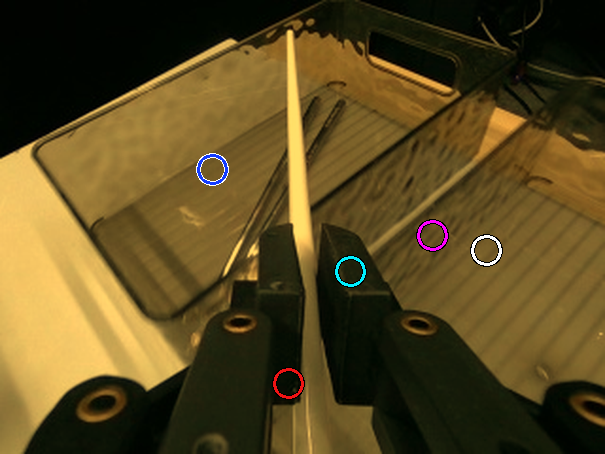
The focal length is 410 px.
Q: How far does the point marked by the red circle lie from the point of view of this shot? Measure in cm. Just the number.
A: 7.6
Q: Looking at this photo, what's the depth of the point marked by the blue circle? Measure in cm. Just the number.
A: 31.7
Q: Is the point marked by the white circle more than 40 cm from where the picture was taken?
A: No
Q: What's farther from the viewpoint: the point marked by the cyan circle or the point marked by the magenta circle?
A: point marked by the magenta circle
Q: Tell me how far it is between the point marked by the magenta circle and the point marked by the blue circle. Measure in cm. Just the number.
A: 17.7
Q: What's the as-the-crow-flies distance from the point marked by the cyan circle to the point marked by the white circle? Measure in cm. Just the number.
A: 20.8
